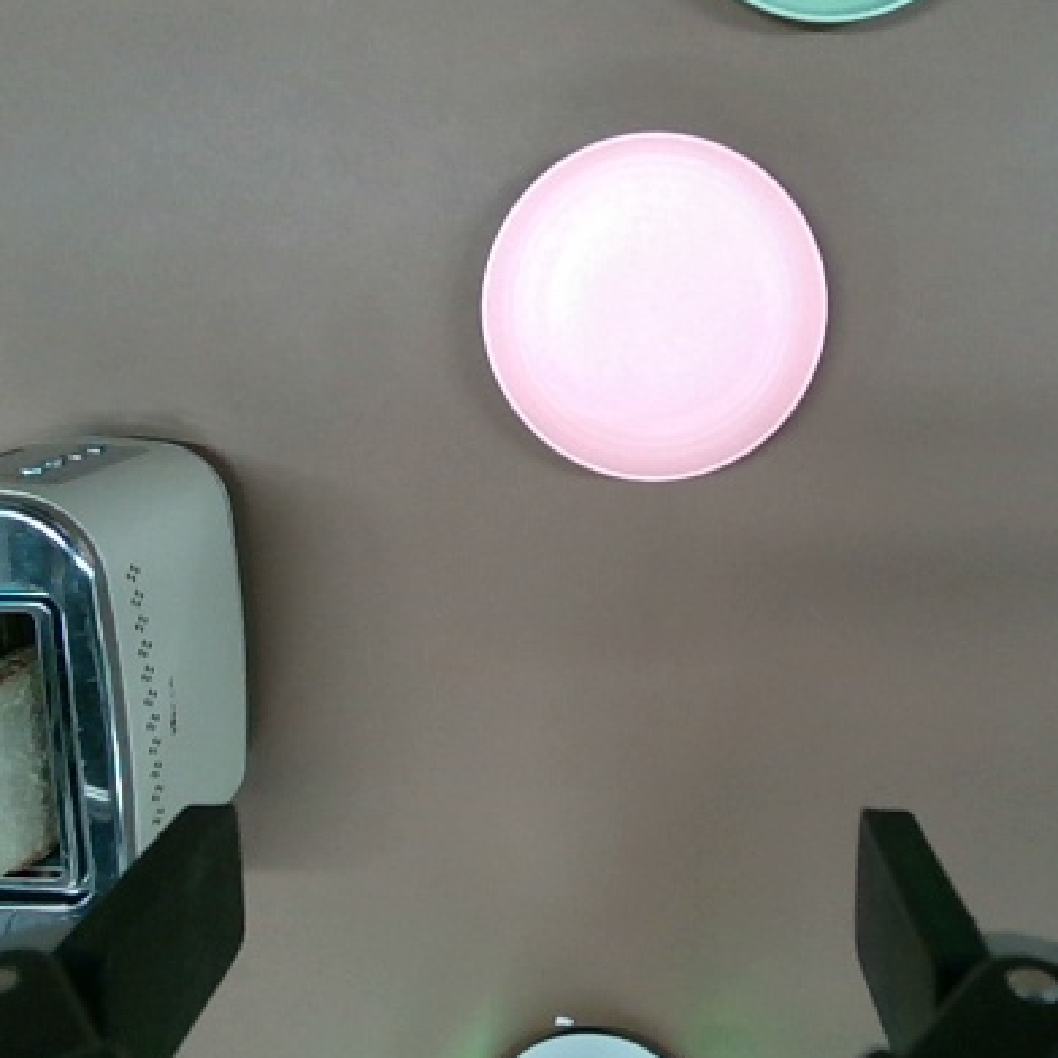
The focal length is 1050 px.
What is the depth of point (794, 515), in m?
0.652
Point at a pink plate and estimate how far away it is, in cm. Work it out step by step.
Location: (658, 307)
Opposite edges: (656, 133), (656, 480)
Span in pixels = 480 − 133 = 347 px
Physical span ≈ 20.0 cm
Distance from the camera = focal length × physical span / span in pixels = 1050 × 20.0 / 347 = 60.5 cm
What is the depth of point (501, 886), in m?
0.703
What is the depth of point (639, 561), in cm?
66.0
